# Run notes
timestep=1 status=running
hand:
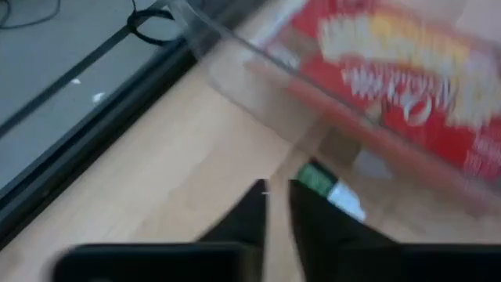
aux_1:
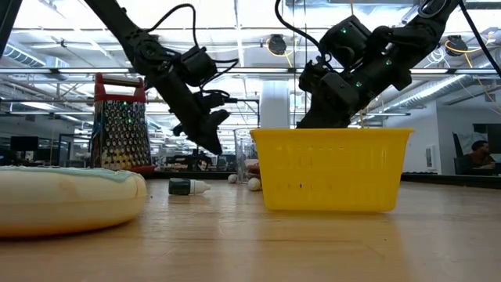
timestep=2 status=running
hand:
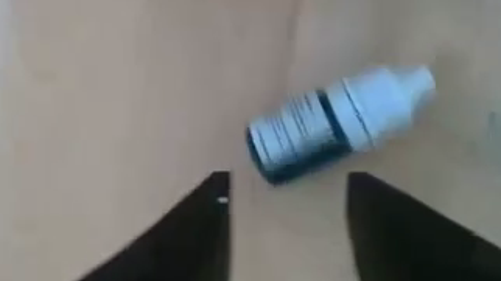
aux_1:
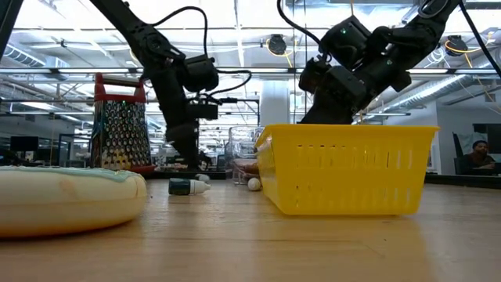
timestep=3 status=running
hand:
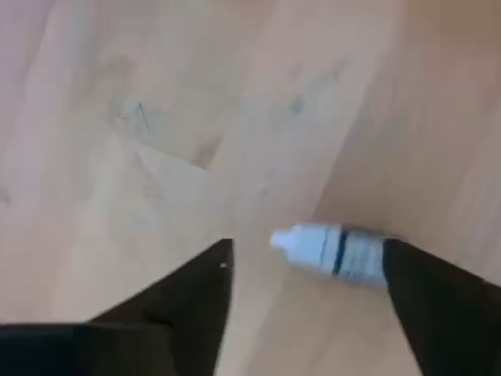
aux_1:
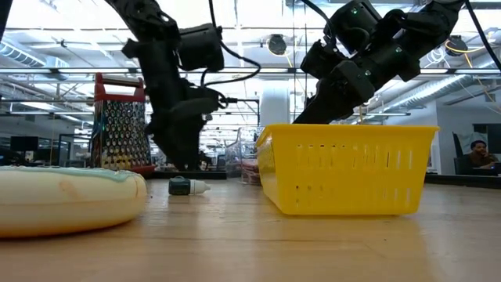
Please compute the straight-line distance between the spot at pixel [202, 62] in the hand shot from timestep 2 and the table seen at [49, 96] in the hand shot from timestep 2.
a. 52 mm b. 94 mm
a
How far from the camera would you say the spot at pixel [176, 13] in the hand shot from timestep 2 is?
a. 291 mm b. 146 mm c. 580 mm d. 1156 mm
b
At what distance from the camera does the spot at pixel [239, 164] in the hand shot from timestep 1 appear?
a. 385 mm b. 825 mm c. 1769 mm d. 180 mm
d
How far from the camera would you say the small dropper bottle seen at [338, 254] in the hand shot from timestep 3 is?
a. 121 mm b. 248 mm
a
